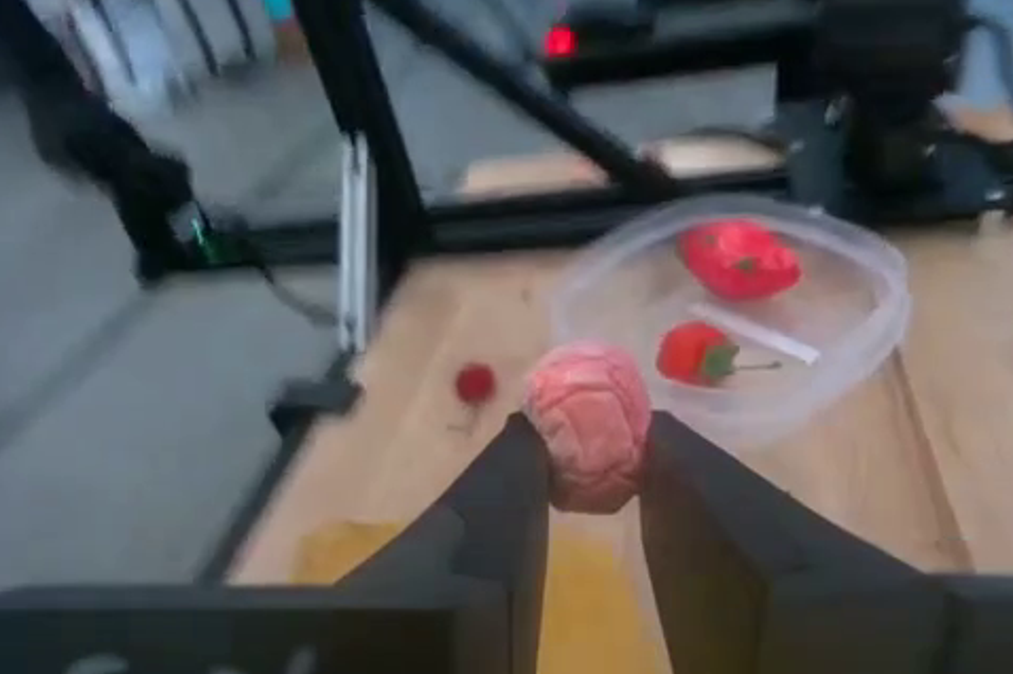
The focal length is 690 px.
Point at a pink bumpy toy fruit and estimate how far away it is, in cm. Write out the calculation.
Location: (590, 418)
Edge pixels: (567, 346), (619, 510)
Apparent size = sqrt((619 - 567)^2 + (510 - 346)^2) = 172 px
Physical size ≈ 2.5 cm
Depth = focal length * physical size / apparent size = 690 * 2.5 / 172 = 10.0 cm
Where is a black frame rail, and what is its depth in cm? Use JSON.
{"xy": [363, 100], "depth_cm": 49.5}
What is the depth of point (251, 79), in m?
4.912
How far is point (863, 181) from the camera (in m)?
0.473
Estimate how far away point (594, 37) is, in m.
0.801
